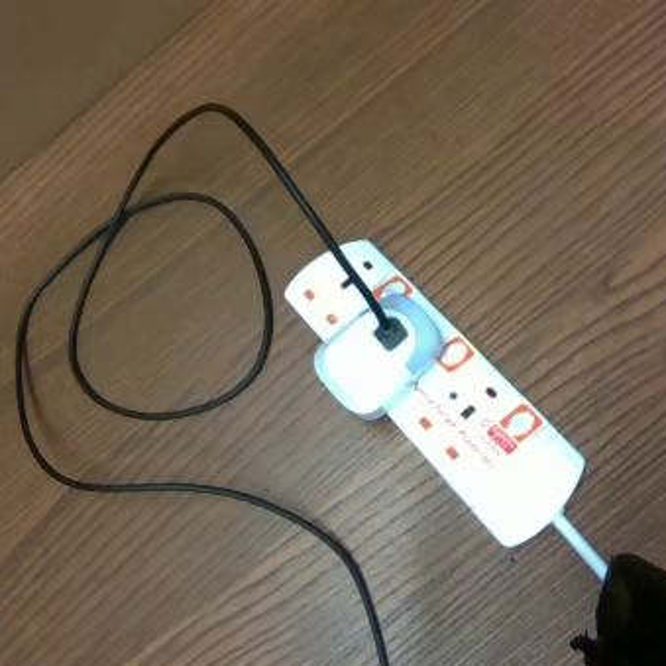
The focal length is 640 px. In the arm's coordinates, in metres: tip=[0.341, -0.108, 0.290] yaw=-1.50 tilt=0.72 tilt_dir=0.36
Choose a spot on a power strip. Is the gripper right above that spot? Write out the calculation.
Power strip: at (505, 460)
Spot straight below the gripper: (417, 534)
Error right in the picture ≈ 0.051 m
Error up in the picture ≈ 0.040 m
Picture right, in the arm's axes = (cos(yaw), sin(yaw)) = (cos(-1.50), sin(-1.50)) = (0.071, -0.997)
Picture up, in the arm's axes = (-sin(yaw), cos(yaw)) = (0.997, 0.071)
Move = error right * picture right + error up * picture up = 0.051 * (0.071, -0.997) + 0.040 * (0.997, 0.071) = (0.044, -0.048) m
New position = tip + move = (0.341, -0.108) + (0.044, -0.048) = (0.385, -0.156) m
Distance to move = sqrt(0.044^2 + (-0.048)^2) = 0.065 m
Lined up (within 0.02 m)? 0.065 >= 0.02, so no
